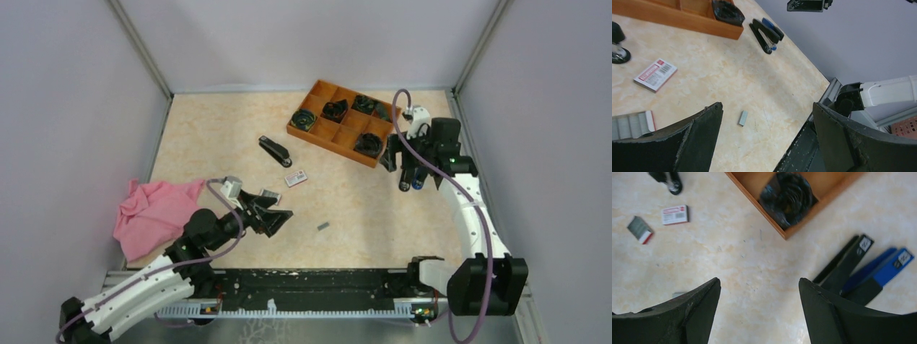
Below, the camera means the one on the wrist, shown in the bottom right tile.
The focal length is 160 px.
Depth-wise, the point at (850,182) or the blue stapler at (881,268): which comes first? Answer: The blue stapler at (881,268), by the look of it.
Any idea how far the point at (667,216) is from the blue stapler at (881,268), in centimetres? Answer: It comes to 45.4 cm.
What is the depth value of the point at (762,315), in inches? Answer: Depth: 12.8 in.
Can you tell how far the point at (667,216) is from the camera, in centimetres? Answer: 37.1 cm or so.
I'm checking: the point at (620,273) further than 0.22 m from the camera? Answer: Yes
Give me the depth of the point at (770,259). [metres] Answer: I'd estimate 0.328 m.
